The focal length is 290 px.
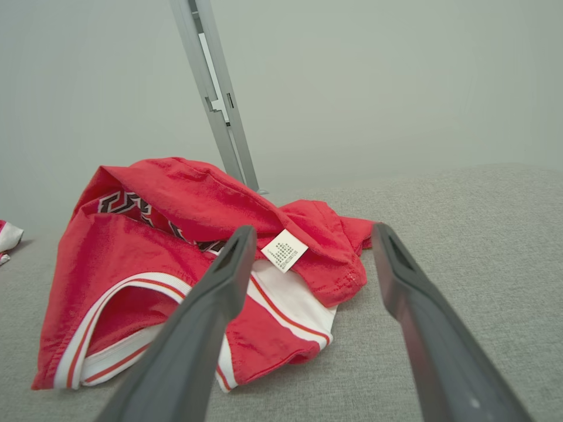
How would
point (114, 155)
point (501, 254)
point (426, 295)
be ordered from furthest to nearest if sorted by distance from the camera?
point (114, 155) > point (501, 254) > point (426, 295)

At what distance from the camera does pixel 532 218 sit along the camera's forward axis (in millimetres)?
290

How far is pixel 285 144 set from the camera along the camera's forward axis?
751mm

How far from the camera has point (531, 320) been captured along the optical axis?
195 millimetres

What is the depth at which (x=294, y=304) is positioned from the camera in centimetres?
23.6

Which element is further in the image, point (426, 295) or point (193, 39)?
point (193, 39)

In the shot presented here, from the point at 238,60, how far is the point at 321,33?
0.641ft

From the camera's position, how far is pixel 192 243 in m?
0.270

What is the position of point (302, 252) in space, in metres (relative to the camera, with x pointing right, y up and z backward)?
(0.018, -0.034, -0.237)

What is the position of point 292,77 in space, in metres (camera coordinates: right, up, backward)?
(0.026, 0.311, -0.669)

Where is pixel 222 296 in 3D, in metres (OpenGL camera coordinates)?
(-0.016, -0.024, -0.081)

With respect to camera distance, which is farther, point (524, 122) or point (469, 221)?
point (524, 122)

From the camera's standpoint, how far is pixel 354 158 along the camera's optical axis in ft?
2.471

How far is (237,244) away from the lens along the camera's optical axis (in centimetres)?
9.8

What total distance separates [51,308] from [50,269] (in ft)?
0.697

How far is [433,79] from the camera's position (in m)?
0.644

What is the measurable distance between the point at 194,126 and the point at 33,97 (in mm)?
404

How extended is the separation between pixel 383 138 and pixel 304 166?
215mm

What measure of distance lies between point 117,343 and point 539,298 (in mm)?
331

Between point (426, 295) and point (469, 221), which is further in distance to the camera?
point (469, 221)

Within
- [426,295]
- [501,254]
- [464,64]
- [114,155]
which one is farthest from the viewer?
[114,155]

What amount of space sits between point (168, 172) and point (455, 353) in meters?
0.264

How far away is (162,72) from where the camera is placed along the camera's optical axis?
68.8 centimetres
